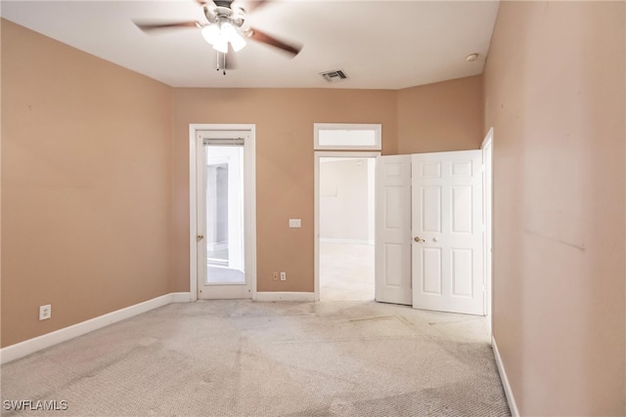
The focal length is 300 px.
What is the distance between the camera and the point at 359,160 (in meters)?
9.73

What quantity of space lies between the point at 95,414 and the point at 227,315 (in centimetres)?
178

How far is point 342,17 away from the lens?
264 cm

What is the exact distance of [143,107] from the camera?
3859 mm

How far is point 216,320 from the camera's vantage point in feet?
11.6

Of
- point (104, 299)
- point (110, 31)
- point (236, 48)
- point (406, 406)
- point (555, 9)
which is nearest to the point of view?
point (555, 9)

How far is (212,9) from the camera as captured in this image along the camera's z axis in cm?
221

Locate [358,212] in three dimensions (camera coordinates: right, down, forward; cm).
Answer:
(152, 13, 993)

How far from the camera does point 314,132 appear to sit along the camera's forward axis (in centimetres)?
427

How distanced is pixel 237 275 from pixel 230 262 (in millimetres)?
228

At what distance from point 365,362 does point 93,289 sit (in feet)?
9.89

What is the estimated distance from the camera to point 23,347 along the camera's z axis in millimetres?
2717

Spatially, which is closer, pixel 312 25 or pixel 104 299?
pixel 312 25

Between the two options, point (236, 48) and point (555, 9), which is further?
point (236, 48)

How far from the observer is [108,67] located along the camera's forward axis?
136 inches

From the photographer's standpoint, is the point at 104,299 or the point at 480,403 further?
the point at 104,299

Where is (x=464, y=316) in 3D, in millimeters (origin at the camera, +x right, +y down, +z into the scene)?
(1846, 1326, 3635)

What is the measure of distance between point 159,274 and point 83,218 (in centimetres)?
125

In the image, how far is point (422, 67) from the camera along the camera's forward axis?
3.60m

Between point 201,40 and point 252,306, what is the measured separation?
3231 mm

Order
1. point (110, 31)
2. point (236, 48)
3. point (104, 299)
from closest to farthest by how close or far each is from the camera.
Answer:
point (236, 48), point (110, 31), point (104, 299)

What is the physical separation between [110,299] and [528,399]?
399cm

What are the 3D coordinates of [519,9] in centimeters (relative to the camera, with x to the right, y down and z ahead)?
(124, -120, 178)
